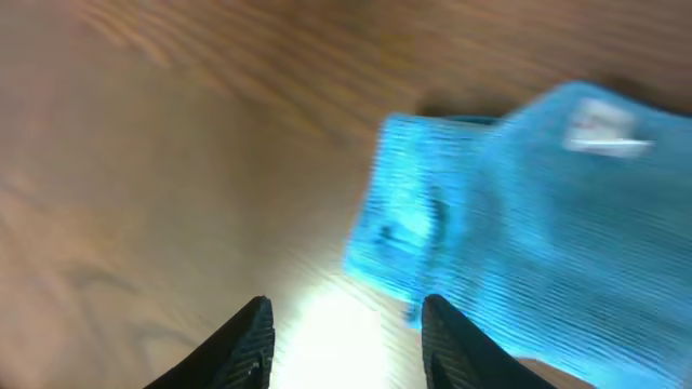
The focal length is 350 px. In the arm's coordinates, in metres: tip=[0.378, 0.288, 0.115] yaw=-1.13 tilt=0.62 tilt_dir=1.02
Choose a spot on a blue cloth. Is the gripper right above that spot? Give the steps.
Blue cloth: pixel (532, 228)
Going straight down, the gripper lands at: (412, 271)
Error right in the picture ~ 0.057 m
Error up in the picture ~ 0.025 m
Picture right, in the arm's axes = (cos(yaw), sin(yaw)) = (cos(-1.13), sin(-1.13)) = (0.427, -0.904)
Picture up, in the arm's axes = (-sin(yaw), cos(yaw)) = (0.904, 0.427)
Move = error right * picture right + error up * picture up = 0.057 * (0.427, -0.904) + 0.025 * (0.904, 0.427) = (0.047, -0.041) m
Goal = tip + move = (0.378, 0.288) + (0.047, -0.041) = (0.425, 0.247) m
Distance to move = sqrt(0.047**2 + (-0.041)**2) = 0.062 m
Lined up (within 0.02 m)? 0.062 >= 0.02, so no
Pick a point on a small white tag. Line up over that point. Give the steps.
Small white tag: pixel (599, 133)
Going straight down, the gripper lands at: (412, 271)
Error right in the picture ~ 0.082 m
Error up in the picture ~ 0.064 m
Picture right, in the arm's axes = (cos(yaw), sin(yaw)) = (cos(-1.13), sin(-1.13)) = (0.427, -0.904)
Picture up, in the arm's axes = (-sin(yaw), cos(yaw)) = (0.904, 0.427)
Move = error right * picture right + error up * picture up = 0.082 * (0.427, -0.904) + 0.064 * (0.904, 0.427) = (0.093, -0.047) m
Goal = tip + move = (0.378, 0.288) + (0.093, -0.047) = (0.471, 0.241) m
Distance to move = sqrt(0.093**2 + (-0.047)**2) = 0.104 m
Already lined up (within 0.02 m)? 0.104 >= 0.02, so no
